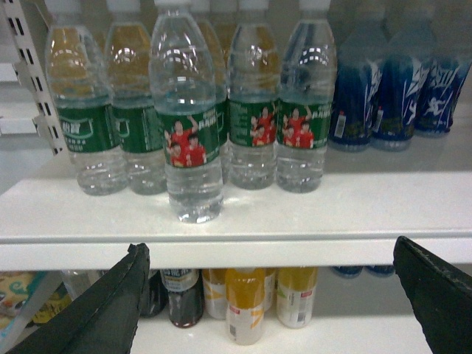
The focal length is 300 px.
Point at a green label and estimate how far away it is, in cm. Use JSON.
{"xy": [87, 127], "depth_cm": 33.1}
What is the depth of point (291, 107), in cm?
33.0
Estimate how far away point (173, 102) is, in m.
0.259
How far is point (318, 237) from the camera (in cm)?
31.1
